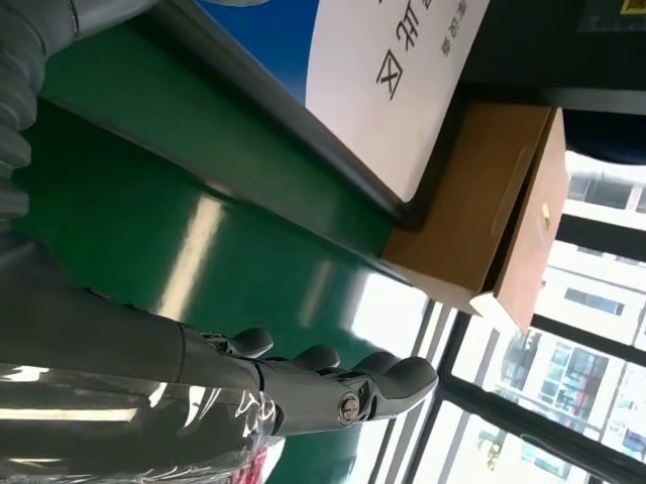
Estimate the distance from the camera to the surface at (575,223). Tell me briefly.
Maybe 263.1cm.
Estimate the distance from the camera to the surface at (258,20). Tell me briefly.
Maybe 24.3cm.
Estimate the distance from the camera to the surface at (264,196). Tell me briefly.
Maybe 33.1cm.
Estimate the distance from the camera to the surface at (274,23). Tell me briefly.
Maybe 25.2cm.
